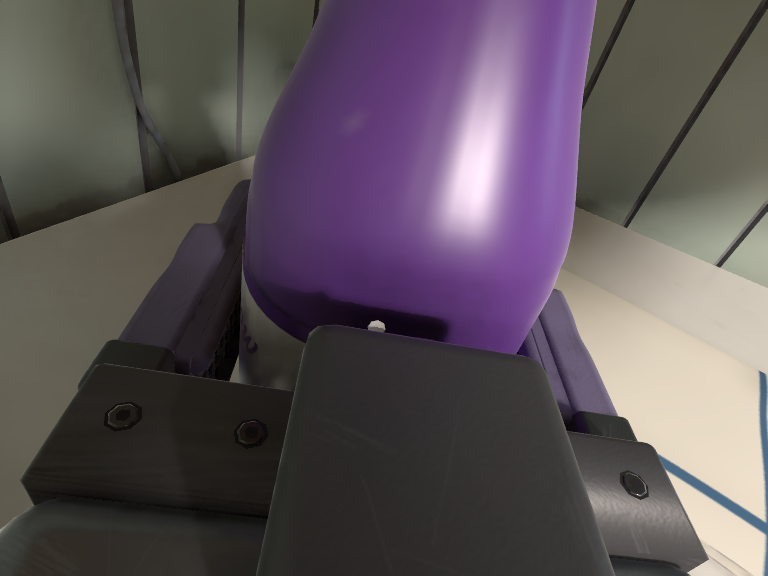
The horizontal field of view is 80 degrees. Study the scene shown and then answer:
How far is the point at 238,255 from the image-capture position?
0.114 metres

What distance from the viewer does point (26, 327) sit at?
0.248 meters

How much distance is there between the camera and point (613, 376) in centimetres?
31.8

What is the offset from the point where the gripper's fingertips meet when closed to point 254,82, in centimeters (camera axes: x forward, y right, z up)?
(30.7, -13.0, 19.2)

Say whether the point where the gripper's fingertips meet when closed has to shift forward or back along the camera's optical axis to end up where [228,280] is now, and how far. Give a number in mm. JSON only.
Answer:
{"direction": "back", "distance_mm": 52}

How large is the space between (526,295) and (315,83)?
0.050 metres

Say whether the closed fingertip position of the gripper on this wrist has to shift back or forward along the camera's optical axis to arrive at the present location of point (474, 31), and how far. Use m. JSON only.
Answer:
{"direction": "back", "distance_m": 0.093}

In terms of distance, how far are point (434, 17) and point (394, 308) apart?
43 millimetres

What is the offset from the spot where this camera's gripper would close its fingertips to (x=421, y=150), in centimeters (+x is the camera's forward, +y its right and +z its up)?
(-9.0, 0.7, 0.4)

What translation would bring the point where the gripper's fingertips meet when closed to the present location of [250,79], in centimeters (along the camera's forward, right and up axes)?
(30.0, -13.2, 19.2)

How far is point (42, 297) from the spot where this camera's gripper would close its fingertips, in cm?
22.6

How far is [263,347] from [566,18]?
7.7cm

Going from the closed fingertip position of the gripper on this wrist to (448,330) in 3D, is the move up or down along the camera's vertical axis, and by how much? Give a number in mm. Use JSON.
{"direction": "down", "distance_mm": 24}

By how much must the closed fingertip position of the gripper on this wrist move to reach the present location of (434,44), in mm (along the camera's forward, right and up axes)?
(-93, 9, 18)

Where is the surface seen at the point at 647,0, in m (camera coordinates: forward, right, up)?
(0.466, 0.268, 0.293)

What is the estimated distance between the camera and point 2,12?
0.266 m

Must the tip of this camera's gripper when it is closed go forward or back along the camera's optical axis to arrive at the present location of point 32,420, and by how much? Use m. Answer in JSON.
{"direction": "forward", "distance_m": 0.052}

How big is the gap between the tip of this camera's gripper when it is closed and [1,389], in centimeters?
20.1

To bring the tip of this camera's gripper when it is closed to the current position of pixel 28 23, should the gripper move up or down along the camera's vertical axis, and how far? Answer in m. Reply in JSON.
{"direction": "up", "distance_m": 0.145}

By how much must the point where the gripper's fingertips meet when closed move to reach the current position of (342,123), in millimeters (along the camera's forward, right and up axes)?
(-88, -5, 9)
